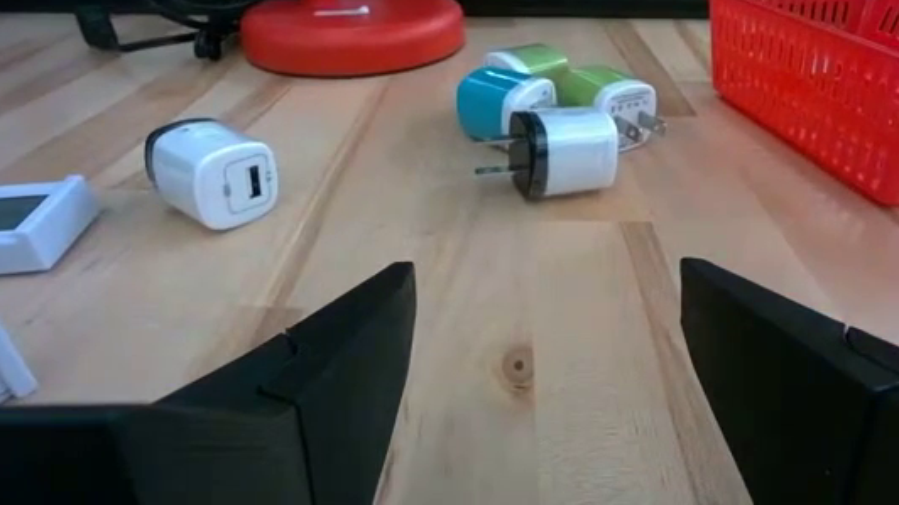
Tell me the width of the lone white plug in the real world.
The breadth of the lone white plug is about 3.3 cm.

